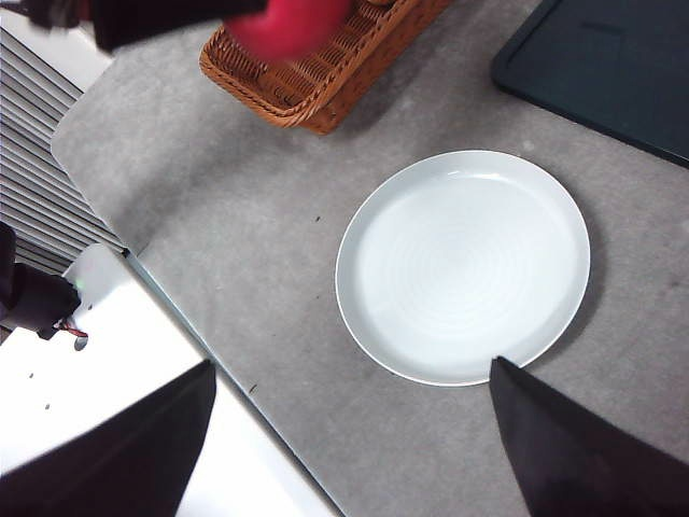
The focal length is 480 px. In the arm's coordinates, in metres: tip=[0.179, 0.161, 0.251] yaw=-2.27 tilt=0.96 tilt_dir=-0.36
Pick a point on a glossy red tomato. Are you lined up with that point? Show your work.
Glossy red tomato: at (293, 27)
Where the gripper would land if it went straight down: (508, 468)
Gap right in the image ≈ -0.043 m
Gap up in the image ≈ 0.181 m
Image right, in the arm's axes = (cos(yaw), sin(yaw)) = (cos(-2.27), sin(-2.27)) = (-0.644, -0.765)
Image up, in the arm's axes = (-sin(yaw), cos(yaw)) = (0.765, -0.644)
Move = gap right × image right + gap up × image up = -0.043 × (-0.644, -0.765) + 0.181 × (0.765, -0.644) = (0.166, -0.084) m
Goal = tip + move = (0.179, 0.161) + (0.166, -0.084) = (0.345, 0.077) m
Length of the move = √(0.166² + (-0.084)²) = 0.186 m
Lined up (within 0.02 m)? 0.186 ≥ 0.02, so no
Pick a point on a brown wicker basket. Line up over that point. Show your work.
Brown wicker basket: at (383, 29)
Where the gripper would land if it went straight down: (508, 468)
Gap right in the image ≈ -0.041 m
Gap up in the image ≈ 0.336 m
Image right, in the arm's axes = (cos(yaw), sin(yaw)) = (cos(-2.27), sin(-2.27)) = (-0.644, -0.765)
Image up, in the arm's axes = (-sin(yaw), cos(yaw)) = (0.765, -0.644)
Move = gap right × image right + gap up × image up = -0.041 × (-0.644, -0.765) + 0.336 × (0.765, -0.644) = (0.283, -0.185) m
Goal = tip + move = (0.179, 0.161) + (0.283, -0.185) = (0.462, -0.024) m
Length of the move = √(0.283² + (-0.185)²) = 0.338 m
Already lined up (within 0.02 m)? 0.338 ≥ 0.02, so no
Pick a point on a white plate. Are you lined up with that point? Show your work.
White plate: at (463, 268)
Where the gripper would land if it went straight down: (508, 468)
Gap right in the image ≈ -0.011 m
Gap up in the image ≈ 0.137 m
Image right, in the arm's axes = (cos(yaw), sin(yaw)) = (cos(-2.27), sin(-2.27)) = (-0.644, -0.765)
Image up, in the arm's axes = (-sin(yaw), cos(yaw)) = (0.765, -0.644)
Move = gap right × image right + gap up × image up = -0.011 × (-0.644, -0.765) + 0.137 × (0.765, -0.644) = (0.112, -0.080) m
Goal = tip + move = (0.179, 0.161) + (0.112, -0.080) = (0.291, 0.081) m
Length of the move = √(0.112² + (-0.080)²) = 0.138 m
Lined up (within 0.02 m)? 0.138 ≥ 0.02, so no
